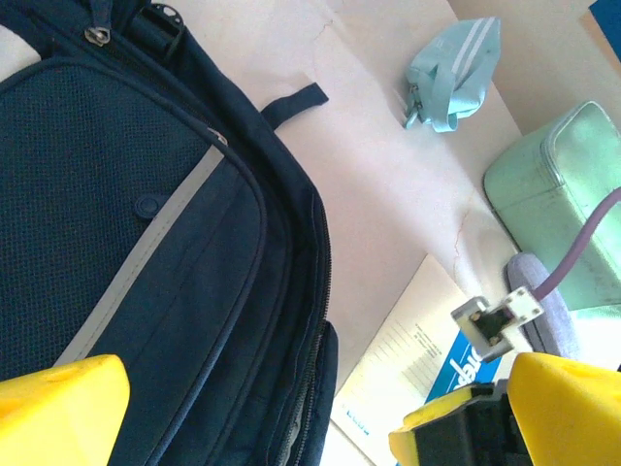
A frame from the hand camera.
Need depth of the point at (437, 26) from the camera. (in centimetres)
approx. 57.5 cm

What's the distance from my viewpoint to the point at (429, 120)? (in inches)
approx. 18.0 in

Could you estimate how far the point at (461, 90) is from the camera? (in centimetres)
approx. 42.9 cm

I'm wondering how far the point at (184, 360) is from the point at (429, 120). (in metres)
approx. 0.393 m

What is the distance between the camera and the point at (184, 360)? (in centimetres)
approx. 18.3 cm

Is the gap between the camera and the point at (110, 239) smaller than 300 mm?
yes

